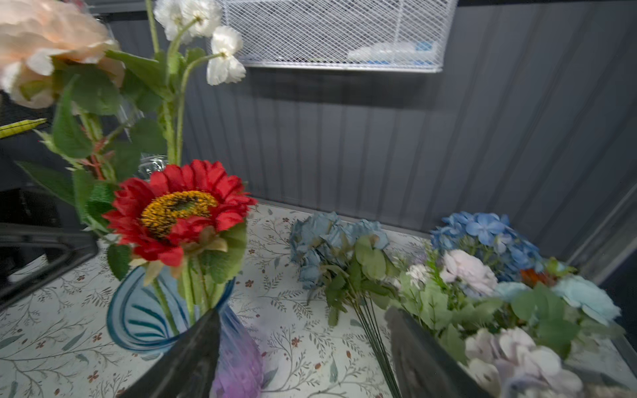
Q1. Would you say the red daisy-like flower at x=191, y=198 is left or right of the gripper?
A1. left

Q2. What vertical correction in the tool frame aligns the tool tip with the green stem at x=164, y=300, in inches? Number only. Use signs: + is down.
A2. 3.8

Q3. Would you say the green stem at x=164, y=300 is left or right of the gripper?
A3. left

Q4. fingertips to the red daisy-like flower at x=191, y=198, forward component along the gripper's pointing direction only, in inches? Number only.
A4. 3.6

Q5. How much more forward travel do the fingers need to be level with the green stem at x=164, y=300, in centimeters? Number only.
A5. 8.9

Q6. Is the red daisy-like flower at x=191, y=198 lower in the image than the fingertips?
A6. no

